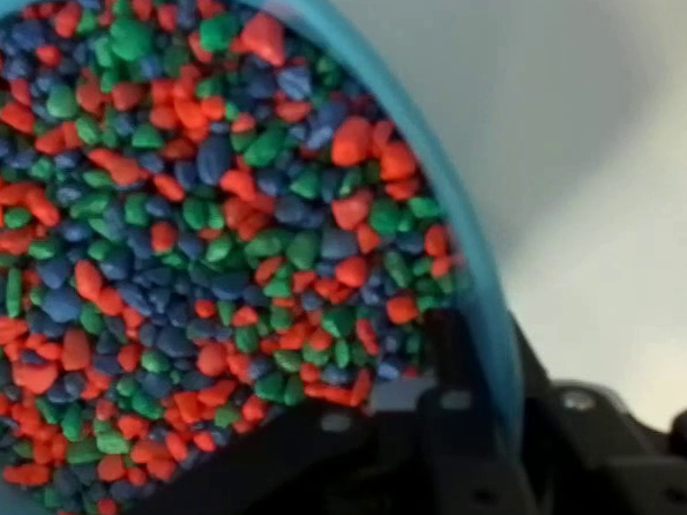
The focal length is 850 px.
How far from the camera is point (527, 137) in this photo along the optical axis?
0.185 m

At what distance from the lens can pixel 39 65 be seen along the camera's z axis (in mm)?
201

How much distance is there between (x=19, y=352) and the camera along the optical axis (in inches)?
9.01

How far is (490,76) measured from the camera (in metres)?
0.184

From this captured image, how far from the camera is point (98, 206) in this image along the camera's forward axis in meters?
0.205

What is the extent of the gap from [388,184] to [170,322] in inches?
2.69

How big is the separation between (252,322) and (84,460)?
0.071 m

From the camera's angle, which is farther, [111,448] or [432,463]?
[111,448]

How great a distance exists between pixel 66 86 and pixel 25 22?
17 mm

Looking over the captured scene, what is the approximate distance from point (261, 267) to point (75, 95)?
0.060m

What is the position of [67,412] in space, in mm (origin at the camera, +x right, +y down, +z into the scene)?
(-76, 43, 230)

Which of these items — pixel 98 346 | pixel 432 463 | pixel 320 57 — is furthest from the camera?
pixel 98 346

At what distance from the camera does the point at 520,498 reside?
9.8cm

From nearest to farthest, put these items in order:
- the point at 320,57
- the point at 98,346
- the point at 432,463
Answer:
the point at 432,463 < the point at 320,57 < the point at 98,346

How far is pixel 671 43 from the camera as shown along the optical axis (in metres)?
0.169

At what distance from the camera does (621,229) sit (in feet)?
0.611

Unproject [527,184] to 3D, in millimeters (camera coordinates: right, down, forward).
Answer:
(40, -16, 190)

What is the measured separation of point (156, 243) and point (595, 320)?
10.4 cm

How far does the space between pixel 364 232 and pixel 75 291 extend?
0.271 feet

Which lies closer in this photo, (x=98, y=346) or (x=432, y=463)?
(x=432, y=463)

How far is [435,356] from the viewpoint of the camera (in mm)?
146

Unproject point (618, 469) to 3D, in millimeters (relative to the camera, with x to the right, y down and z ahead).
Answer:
(33, 26, 104)

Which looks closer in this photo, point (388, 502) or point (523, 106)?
point (388, 502)
